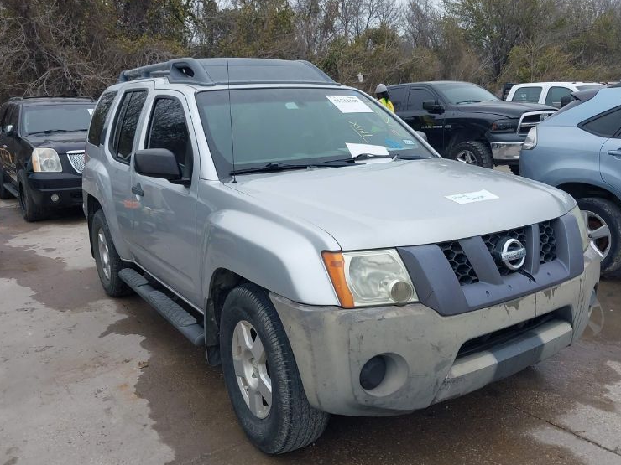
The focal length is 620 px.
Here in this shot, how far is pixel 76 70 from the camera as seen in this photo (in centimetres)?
1728

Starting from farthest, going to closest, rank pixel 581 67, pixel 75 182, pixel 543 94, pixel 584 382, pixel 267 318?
pixel 581 67
pixel 543 94
pixel 75 182
pixel 584 382
pixel 267 318

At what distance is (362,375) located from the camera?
2.55 metres

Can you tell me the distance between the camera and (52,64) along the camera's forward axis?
56.5ft

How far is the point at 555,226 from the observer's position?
10.0 feet

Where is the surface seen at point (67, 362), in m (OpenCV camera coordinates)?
(-1.69, 0.90, 4.31)

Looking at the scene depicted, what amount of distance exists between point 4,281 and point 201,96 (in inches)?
149

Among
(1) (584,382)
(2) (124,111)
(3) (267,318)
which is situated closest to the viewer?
(3) (267,318)

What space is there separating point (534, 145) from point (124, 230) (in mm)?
3830

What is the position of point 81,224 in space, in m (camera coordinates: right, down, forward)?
(-3.45, -0.13, 9.38)

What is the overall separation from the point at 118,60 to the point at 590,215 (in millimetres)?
15870

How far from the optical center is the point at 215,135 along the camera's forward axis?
364 centimetres

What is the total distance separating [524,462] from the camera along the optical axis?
2.94 meters

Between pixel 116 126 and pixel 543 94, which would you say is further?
pixel 543 94

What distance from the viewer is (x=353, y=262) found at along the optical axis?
2.54m

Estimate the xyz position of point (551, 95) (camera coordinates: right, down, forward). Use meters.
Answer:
(5.36, -3.06, 13.87)

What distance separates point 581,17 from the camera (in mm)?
34676

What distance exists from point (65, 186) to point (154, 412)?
6.37 m

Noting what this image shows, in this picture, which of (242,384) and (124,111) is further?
(124,111)

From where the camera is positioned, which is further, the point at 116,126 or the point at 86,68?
the point at 86,68

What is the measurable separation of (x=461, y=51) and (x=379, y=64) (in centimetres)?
774

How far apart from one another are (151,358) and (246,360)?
147 cm

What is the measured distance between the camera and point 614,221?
5.30 meters
